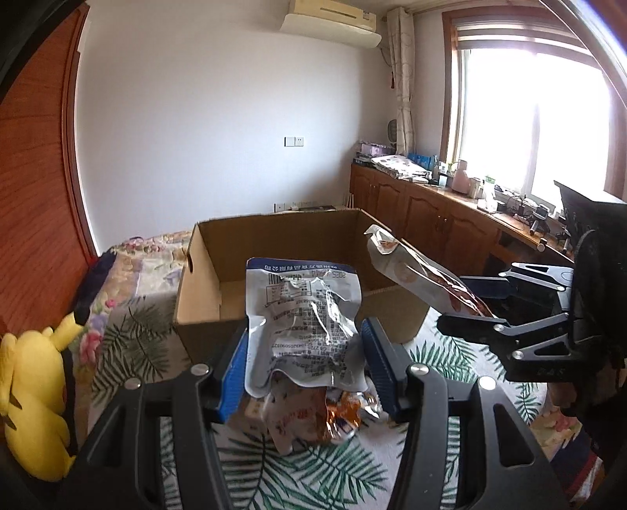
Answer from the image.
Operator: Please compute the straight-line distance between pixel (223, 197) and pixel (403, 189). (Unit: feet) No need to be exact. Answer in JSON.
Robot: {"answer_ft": 5}
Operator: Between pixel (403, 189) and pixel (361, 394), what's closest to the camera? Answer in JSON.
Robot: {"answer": "pixel (361, 394)"}
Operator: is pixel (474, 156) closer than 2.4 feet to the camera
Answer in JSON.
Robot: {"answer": false}
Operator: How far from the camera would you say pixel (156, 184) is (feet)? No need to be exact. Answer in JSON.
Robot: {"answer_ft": 5}
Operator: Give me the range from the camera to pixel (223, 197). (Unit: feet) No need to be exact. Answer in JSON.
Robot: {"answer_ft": 6}
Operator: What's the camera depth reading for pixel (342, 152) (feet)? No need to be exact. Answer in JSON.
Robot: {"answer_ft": 7}
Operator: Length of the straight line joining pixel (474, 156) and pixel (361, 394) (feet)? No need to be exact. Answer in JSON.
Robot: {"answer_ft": 7}
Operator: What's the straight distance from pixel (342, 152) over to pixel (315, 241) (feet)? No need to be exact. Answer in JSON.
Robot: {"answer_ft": 6}
